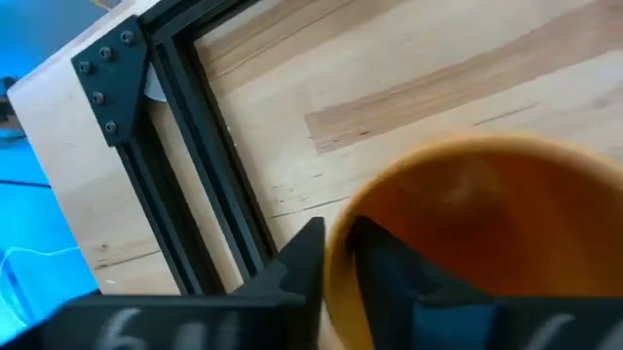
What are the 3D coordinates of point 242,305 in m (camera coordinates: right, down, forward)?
(-0.008, 0.014, 0.034)

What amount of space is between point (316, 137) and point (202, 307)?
0.523ft

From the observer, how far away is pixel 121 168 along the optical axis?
0.801 feet

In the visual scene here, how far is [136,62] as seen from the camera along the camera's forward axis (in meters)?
0.20

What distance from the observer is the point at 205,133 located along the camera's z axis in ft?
0.66

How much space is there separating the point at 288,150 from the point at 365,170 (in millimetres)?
49

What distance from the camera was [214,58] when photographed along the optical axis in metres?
0.20

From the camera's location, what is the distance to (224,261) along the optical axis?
0.23 meters

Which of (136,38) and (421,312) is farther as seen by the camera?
(136,38)

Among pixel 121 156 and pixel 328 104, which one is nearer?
pixel 328 104

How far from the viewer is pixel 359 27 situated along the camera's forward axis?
0.552 feet

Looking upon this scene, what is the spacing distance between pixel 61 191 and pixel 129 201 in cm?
8.0

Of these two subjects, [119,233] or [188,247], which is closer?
[188,247]

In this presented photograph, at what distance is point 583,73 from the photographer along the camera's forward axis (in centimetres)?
14.2

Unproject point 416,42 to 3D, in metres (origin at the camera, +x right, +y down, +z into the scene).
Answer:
(0.052, -0.070, 0.161)

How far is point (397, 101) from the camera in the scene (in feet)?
0.56

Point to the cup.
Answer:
(458, 228)

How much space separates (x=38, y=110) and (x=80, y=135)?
0.05m
